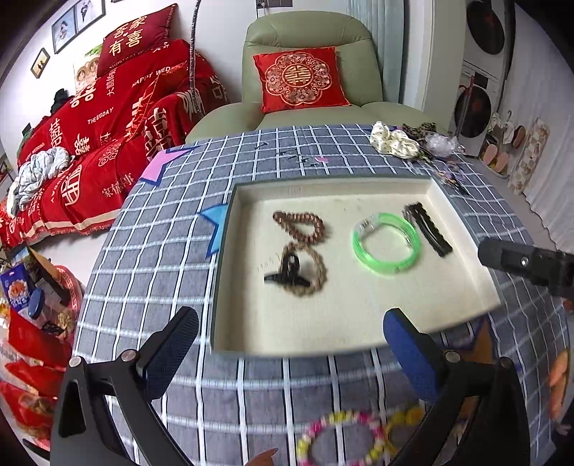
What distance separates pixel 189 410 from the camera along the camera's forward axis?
0.464 feet

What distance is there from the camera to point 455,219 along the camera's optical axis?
0.231m

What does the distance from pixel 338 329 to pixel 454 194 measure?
12.09 inches

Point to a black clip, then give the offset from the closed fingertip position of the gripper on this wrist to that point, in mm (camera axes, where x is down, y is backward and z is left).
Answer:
(287, 274), offset (-7, -76, 2)

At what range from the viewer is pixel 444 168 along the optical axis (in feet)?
1.145

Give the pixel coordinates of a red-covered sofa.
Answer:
(108,136)

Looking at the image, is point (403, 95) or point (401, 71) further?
point (403, 95)

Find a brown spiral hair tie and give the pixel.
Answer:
(300, 226)

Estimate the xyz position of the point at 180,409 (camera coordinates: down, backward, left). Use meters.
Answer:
(0.148, -0.141, 0.099)

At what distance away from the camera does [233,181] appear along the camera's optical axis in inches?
13.27

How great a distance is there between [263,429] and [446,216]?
328 mm

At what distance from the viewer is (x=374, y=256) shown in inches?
8.99

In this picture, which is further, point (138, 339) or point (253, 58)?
point (253, 58)

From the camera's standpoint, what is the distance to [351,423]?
0.434 feet

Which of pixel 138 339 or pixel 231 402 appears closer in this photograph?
pixel 231 402

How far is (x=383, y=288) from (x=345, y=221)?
0.316ft

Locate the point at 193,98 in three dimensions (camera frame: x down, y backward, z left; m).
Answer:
(-0.684, -0.793, 0.445)

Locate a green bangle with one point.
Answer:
(386, 244)

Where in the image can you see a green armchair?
[309,36]

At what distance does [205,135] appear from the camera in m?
0.638

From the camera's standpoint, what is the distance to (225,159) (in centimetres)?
38.6

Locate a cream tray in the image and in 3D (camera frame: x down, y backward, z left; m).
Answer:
(359, 188), at (-0.078, -0.287, -0.096)

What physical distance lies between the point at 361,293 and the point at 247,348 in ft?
0.389
